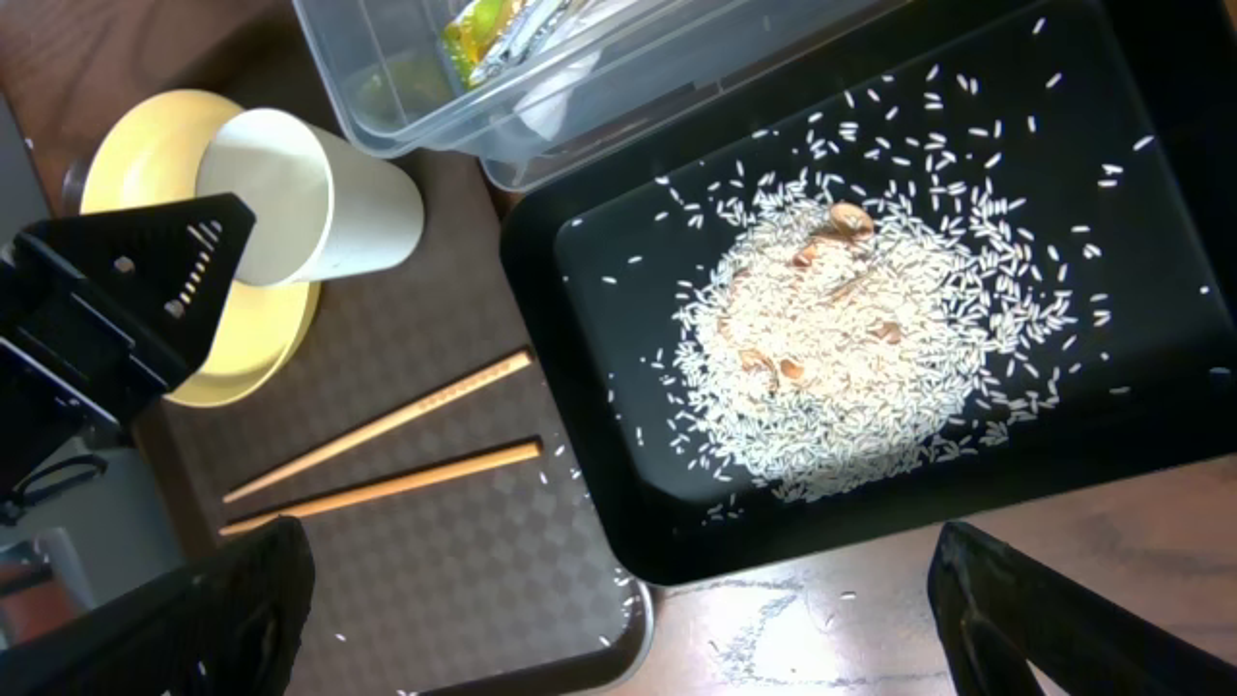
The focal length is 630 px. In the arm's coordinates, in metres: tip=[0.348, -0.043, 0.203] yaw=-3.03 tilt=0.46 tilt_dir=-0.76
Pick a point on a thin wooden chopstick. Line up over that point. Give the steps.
Thin wooden chopstick: pixel (517, 360)
Where the gripper would land: (750, 384)
Gap right in the picture ≈ -0.120 m
Gap up in the picture ≈ 0.007 m
Picture right, in the arm's axes = (cos(yaw), sin(yaw)) = (cos(-3.03), sin(-3.03)) = (-0.994, -0.111)
Picture up, in the arm's axes = (-sin(yaw), cos(yaw)) = (0.111, -0.994)
Move = gap right × picture right + gap up × picture up = -0.120 × (-0.994, -0.111) + 0.007 × (0.111, -0.994) = (0.120, 0.006) m
New position = tip + move = (0.348, -0.043) + (0.120, 0.006) = (0.468, -0.037) m
Distance to move = √(0.120² + 0.006²) = 0.120 m
Lined up before moving (within 0.02 m)? 0.120 ≥ 0.02, so no
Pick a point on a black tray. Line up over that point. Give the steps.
Black tray: pixel (1149, 87)
Where the gripper would land: (750, 384)
Gap right in the picture ≈ 0.146 m
Gap up in the picture ≈ 0.120 m
Picture right, in the arm's axes = (cos(yaw), sin(yaw)) = (cos(-3.03), sin(-3.03)) = (-0.994, -0.111)
Picture up, in the arm's axes = (-sin(yaw), cos(yaw)) = (0.111, -0.994)
Move = gap right × picture right + gap up × picture up = 0.146 × (-0.994, -0.111) + 0.120 × (0.111, -0.994) = (-0.132, -0.135) m
New position = tip + move = (0.348, -0.043) + (-0.132, -0.135) = (0.216, -0.178) m
Distance to move = √((-0.132)² + (-0.135)²) = 0.189 m
Lined up before moving (within 0.02 m)? 0.189 ≥ 0.02, so no
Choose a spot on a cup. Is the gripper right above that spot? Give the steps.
Cup: pixel (337, 205)
Where the gripper would land: (750, 384)
Gap right in the picture ≈ -0.161 m
Gap up in the picture ≈ 0.078 m
Picture right, in the arm's axes = (cos(yaw), sin(yaw)) = (cos(-3.03), sin(-3.03)) = (-0.994, -0.111)
Picture up, in the arm's axes = (-sin(yaw), cos(yaw)) = (0.111, -0.994)
Move = gap right × picture right + gap up × picture up = -0.161 × (-0.994, -0.111) + 0.078 × (0.111, -0.994) = (0.169, -0.060) m
New position = tip + move = (0.348, -0.043) + (0.169, -0.060) = (0.517, -0.103) m
Distance to move = √(0.169² + (-0.060)²) = 0.179 m
Lined up (within 0.02 m)? 0.179 ≥ 0.02, so no
